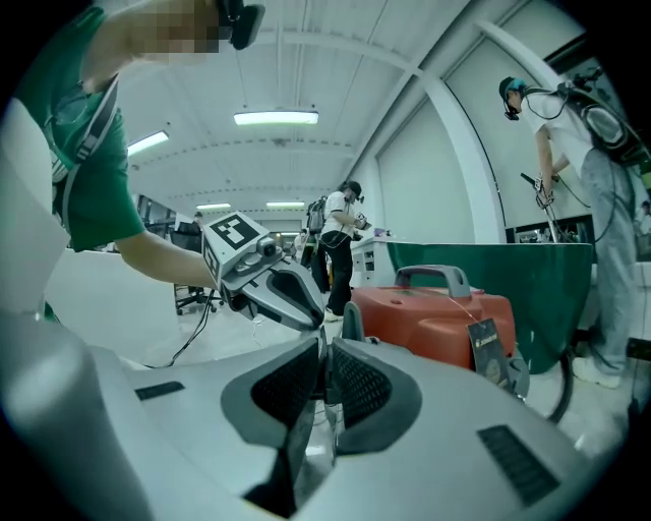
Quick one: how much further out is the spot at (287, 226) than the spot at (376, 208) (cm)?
About 233 cm.

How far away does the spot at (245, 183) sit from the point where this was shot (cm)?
About 380 cm.

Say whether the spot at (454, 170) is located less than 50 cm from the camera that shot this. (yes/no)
No.

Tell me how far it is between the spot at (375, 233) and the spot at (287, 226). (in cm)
About 336 cm.

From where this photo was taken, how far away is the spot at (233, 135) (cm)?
About 207 cm.

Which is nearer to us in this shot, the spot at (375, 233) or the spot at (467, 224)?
The spot at (467, 224).

